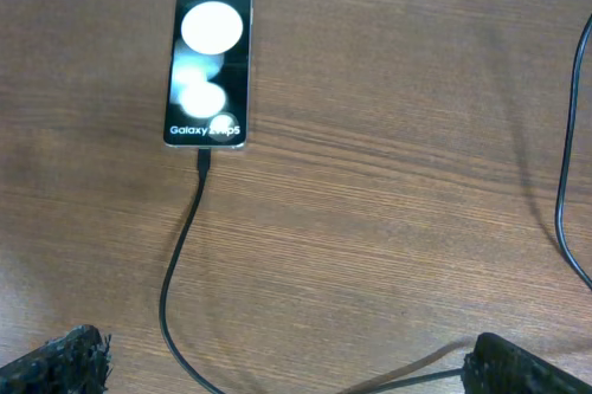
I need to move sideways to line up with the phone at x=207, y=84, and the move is 3.0 in left.
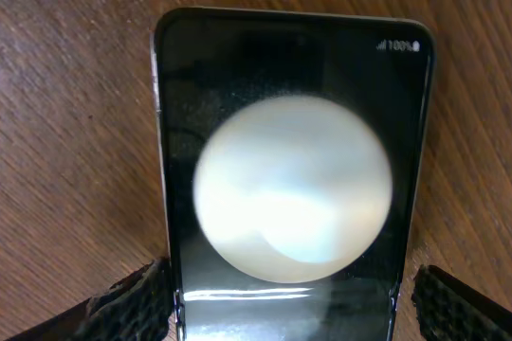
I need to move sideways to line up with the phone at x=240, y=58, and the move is 0.6 in left.
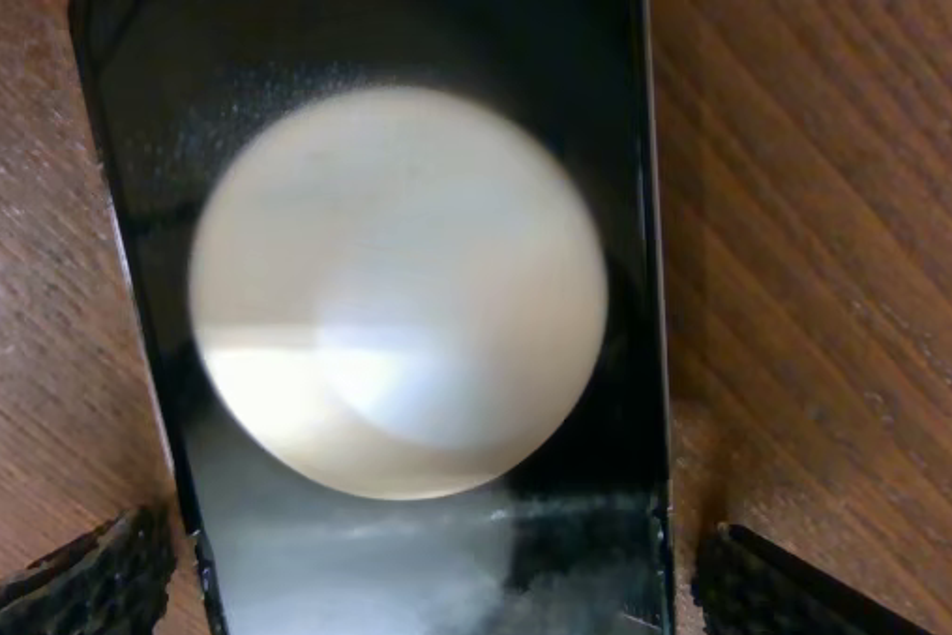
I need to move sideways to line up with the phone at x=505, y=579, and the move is 0.4 in right.
